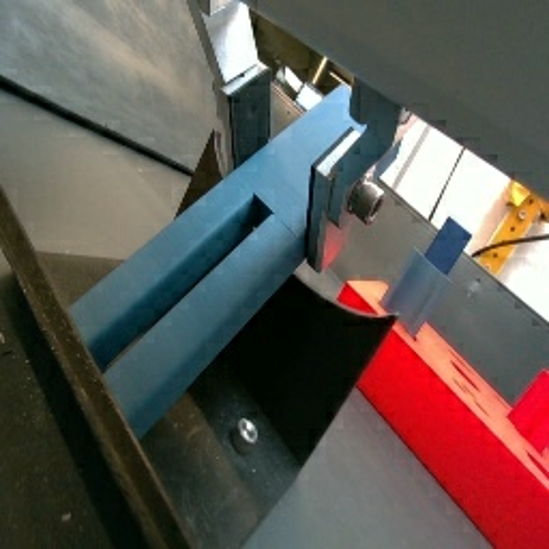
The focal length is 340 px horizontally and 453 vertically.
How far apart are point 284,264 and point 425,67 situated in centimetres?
6.9

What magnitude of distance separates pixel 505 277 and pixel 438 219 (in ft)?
0.425

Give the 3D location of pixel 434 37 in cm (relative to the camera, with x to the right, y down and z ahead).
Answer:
(3.0, -3.2, 6.0)

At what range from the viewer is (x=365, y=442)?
229mm

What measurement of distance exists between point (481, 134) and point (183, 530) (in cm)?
7.9

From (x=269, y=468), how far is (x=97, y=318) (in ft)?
0.268

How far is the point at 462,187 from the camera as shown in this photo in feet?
2.000

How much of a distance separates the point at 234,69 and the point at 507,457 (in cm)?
26.8

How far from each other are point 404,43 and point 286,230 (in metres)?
0.068

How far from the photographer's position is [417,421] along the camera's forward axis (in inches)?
10.50

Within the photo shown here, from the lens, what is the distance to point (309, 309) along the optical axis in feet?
0.504

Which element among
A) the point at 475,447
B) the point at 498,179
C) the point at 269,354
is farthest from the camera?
the point at 498,179

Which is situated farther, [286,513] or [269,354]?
[269,354]

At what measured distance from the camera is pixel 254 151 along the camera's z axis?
14.5 centimetres

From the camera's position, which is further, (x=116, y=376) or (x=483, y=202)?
(x=483, y=202)

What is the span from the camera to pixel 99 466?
0.104m

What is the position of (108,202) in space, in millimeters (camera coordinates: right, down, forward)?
(-111, -37, 230)

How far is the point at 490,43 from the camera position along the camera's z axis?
55mm

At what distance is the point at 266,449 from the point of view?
14.7 centimetres

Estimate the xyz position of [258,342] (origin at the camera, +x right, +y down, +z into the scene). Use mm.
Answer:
(-5, 25, 165)

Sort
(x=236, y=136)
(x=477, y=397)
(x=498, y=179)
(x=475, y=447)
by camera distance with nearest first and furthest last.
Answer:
(x=236, y=136), (x=475, y=447), (x=477, y=397), (x=498, y=179)

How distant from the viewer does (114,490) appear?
0.102m

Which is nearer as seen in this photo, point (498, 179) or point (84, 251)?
point (84, 251)
